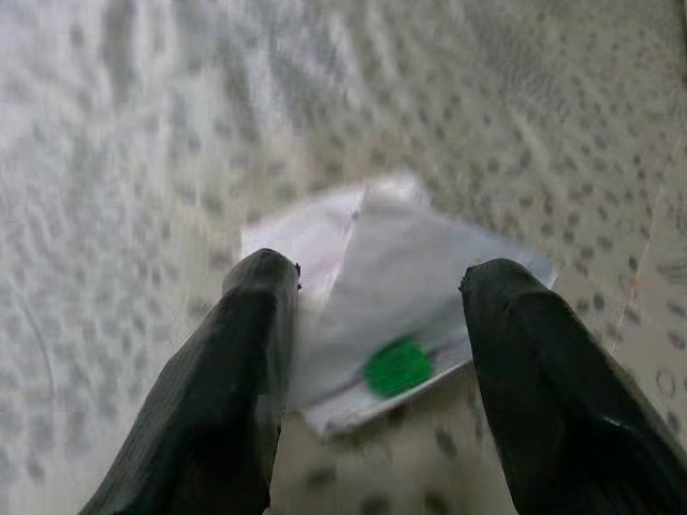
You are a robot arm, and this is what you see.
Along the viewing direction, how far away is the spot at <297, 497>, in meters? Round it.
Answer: 0.11 m
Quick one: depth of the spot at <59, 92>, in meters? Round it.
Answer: 0.15 m
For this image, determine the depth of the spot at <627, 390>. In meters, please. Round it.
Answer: 0.06 m
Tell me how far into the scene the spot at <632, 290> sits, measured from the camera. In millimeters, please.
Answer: 195 mm
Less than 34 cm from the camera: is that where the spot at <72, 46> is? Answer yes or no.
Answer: yes
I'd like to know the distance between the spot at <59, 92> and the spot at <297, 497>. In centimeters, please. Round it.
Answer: 15 cm
